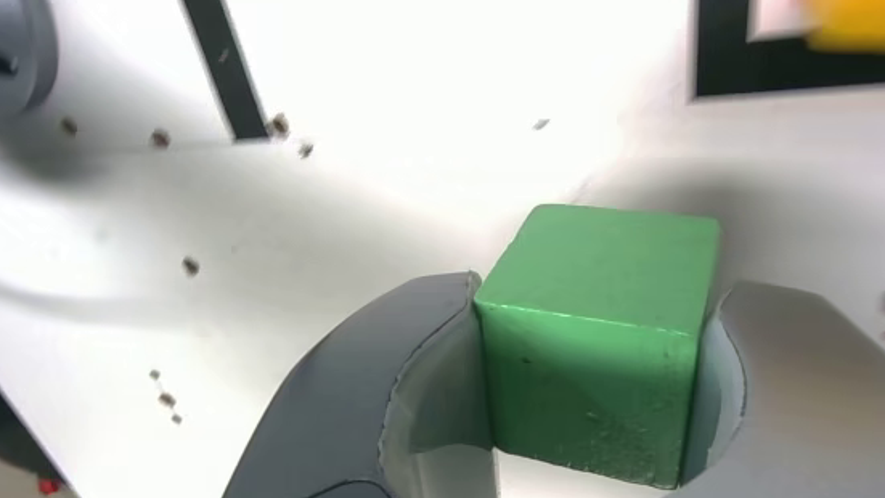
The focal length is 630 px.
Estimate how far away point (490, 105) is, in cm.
23.1
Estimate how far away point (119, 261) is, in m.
0.336
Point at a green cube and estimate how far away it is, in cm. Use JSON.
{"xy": [599, 339], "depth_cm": 10.3}
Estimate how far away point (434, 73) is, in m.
0.229
